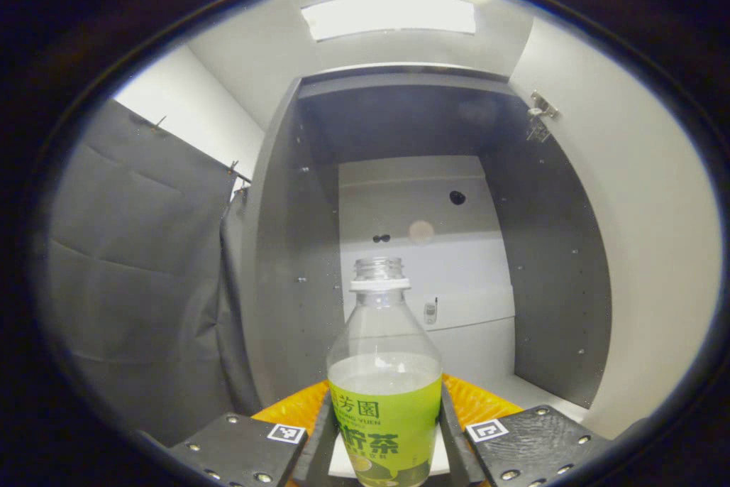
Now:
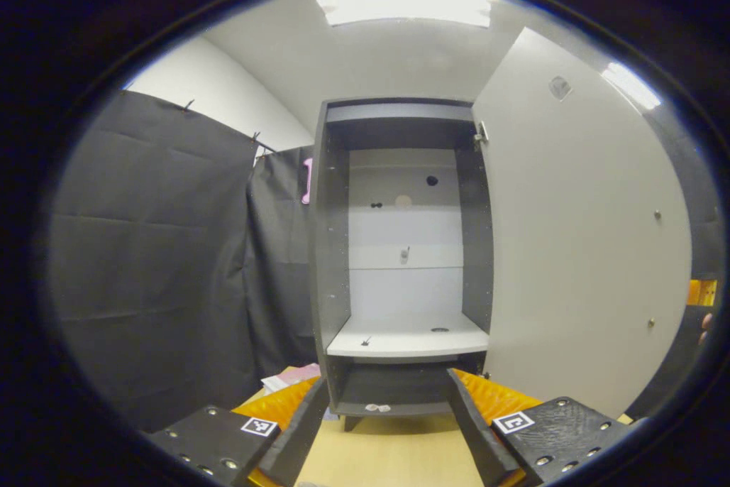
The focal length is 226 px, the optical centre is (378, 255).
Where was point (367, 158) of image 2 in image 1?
[363, 173]
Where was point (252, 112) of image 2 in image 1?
[230, 138]
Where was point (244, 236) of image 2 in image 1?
[217, 286]
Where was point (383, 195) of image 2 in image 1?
[390, 222]
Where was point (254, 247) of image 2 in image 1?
[229, 297]
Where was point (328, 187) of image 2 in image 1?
[296, 207]
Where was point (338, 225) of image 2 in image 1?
[322, 271]
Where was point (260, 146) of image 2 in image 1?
[239, 178]
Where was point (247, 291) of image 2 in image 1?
[224, 350]
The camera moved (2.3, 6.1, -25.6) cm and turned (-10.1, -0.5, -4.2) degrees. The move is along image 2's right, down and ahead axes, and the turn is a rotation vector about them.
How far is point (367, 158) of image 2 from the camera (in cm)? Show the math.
In image 1: (363, 173)
Lens distortion: too large to triangulate
Depth ≈ 72.4 cm
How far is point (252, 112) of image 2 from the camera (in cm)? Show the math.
In image 1: (230, 138)
Lens distortion: too large to triangulate
Depth ≈ 131.6 cm
